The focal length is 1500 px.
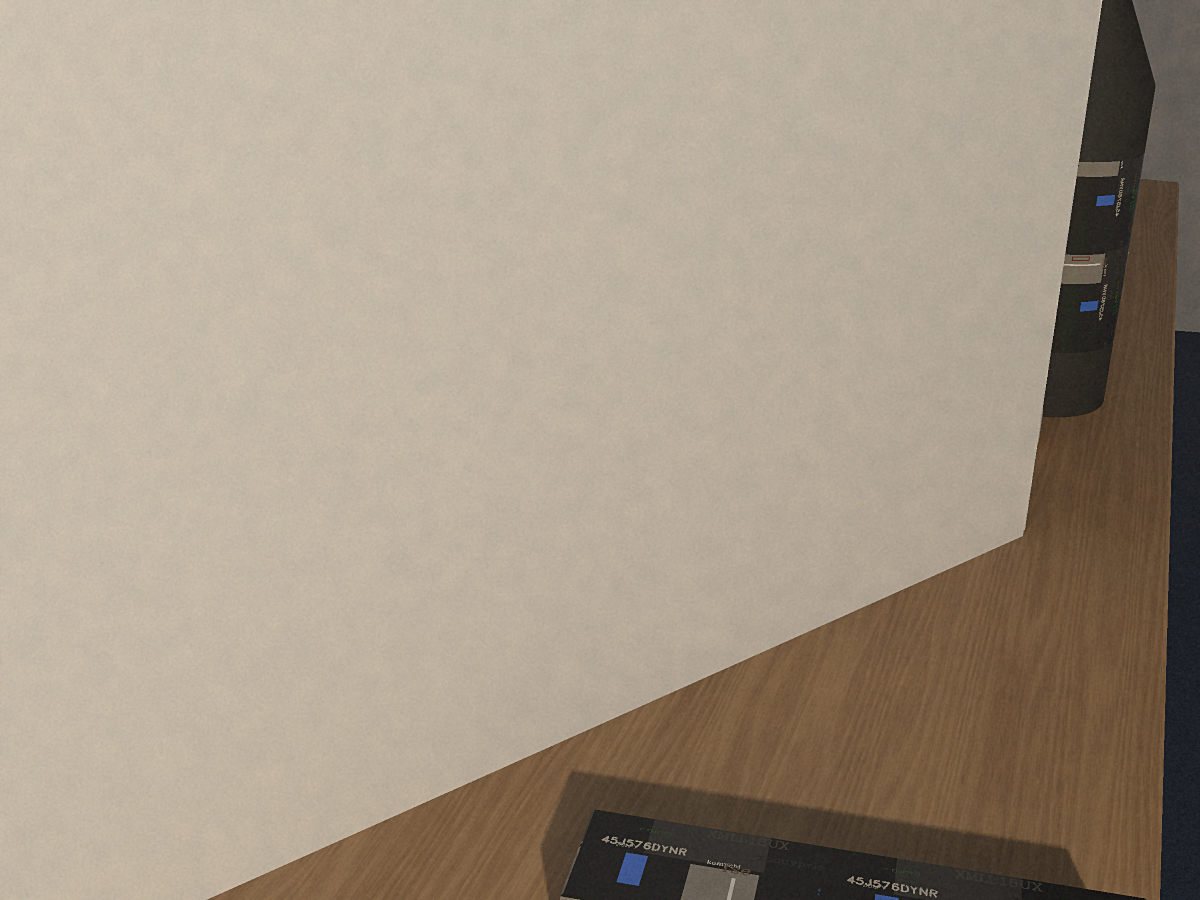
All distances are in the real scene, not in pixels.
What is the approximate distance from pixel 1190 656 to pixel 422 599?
1.91m

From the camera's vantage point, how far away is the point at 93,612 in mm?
438

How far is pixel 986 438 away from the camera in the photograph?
0.69 m

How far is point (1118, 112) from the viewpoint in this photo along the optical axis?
794mm

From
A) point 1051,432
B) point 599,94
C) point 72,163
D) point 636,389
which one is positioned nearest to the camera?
point 72,163

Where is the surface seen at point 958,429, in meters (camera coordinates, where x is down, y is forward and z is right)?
(-0.009, 0.673, 0.161)

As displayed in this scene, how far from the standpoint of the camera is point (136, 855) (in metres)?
0.48

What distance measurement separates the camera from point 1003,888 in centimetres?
46.0

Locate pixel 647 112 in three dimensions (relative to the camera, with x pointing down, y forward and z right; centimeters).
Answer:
(-11.3, 50.0, 1.6)

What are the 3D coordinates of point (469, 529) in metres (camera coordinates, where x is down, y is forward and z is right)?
(0.027, 0.516, -0.045)

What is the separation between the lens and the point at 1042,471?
804mm

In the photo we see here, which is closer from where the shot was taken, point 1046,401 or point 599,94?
point 599,94

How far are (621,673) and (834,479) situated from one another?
0.408 feet

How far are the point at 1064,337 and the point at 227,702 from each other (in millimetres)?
550

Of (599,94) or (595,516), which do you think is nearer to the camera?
(599,94)

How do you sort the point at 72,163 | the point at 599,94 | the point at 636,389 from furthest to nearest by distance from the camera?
1. the point at 636,389
2. the point at 599,94
3. the point at 72,163

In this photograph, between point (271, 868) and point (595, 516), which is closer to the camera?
point (271, 868)

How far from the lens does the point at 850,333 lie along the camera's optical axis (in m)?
0.60

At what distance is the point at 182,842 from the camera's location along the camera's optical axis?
0.49 m

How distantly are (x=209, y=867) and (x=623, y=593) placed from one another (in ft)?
0.59

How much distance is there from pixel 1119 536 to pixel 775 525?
0.722 feet

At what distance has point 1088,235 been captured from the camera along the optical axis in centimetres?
82.2

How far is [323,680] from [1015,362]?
35.5cm
